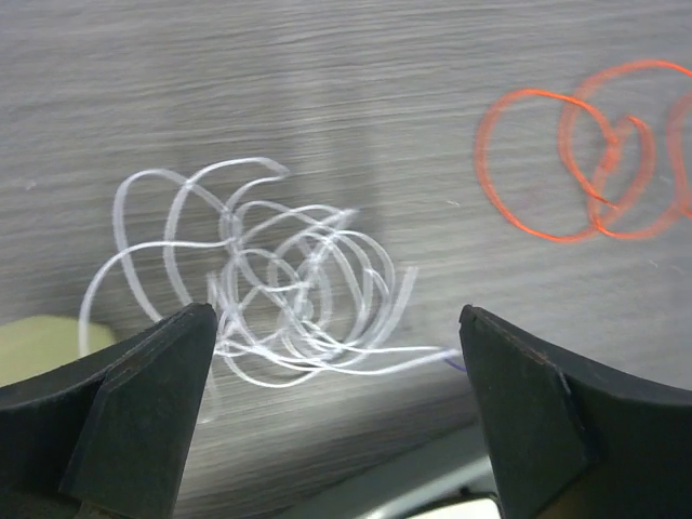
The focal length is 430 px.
Prompt: Of the point at x=32, y=388 and the point at x=325, y=368, is the latter farther from the camera?
Response: Yep

Prompt: Is the point at x=194, y=116 nearer the camera than the point at x=515, y=264 is?
Response: Yep

Prompt: Estimate how far from the lens the point at x=42, y=341 is. I need it in cm.
Response: About 17.1 cm

Prompt: what is distance of the point at x=614, y=502 to the camera
I need it in cm.
Response: About 7.0 cm

